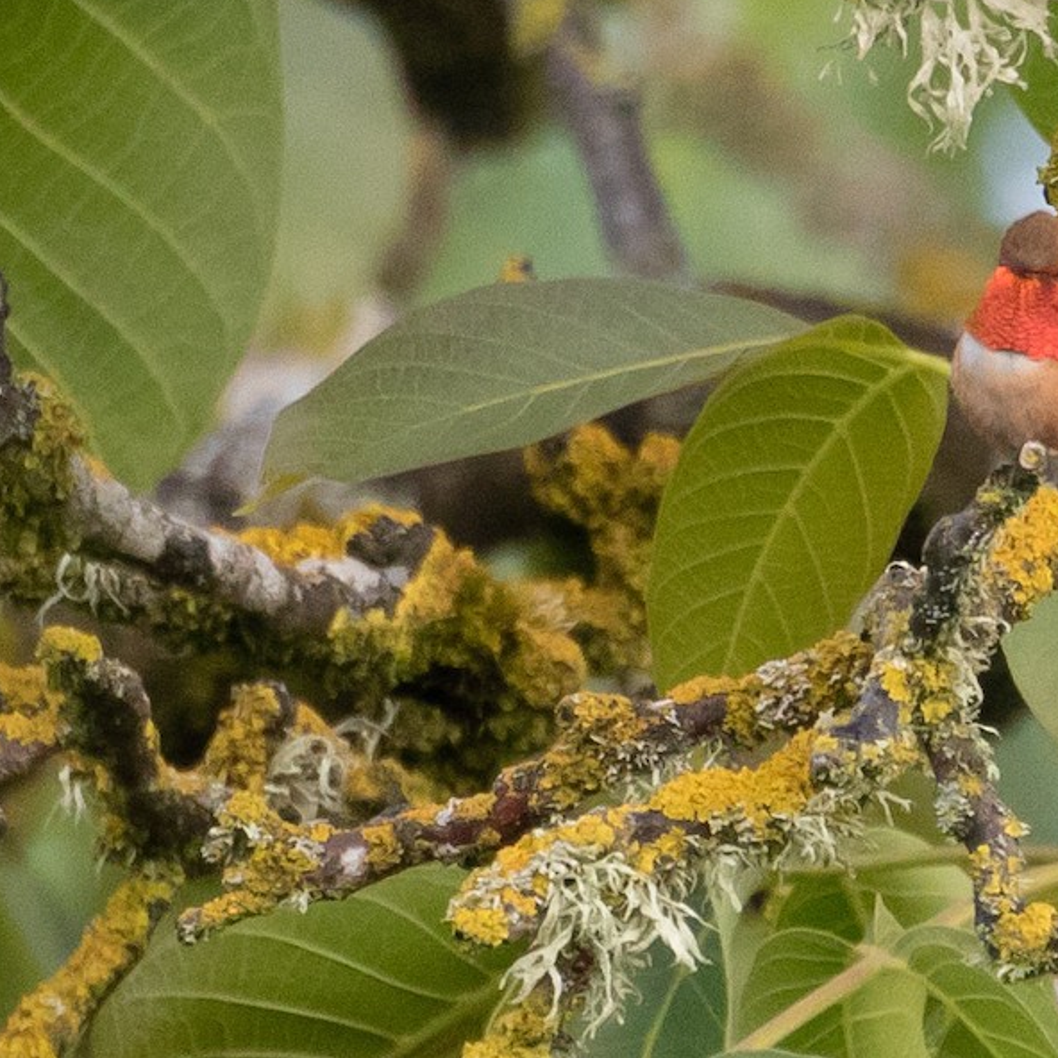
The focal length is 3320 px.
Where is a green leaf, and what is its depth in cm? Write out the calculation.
Location: (508, 374)
Endpoints: (272, 433), (792, 319)
Size in the image = sqrt((792 - 272)^2 + (433 - 319)^2) = 532 px
Actual size: about 9.8 cm
Distance from the camera = focal length * actual size / size in the image = 3320 * 9.8 / 532 = 61.2 cm
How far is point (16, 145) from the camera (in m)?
0.669
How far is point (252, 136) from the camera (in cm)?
67.1
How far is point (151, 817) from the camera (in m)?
0.575
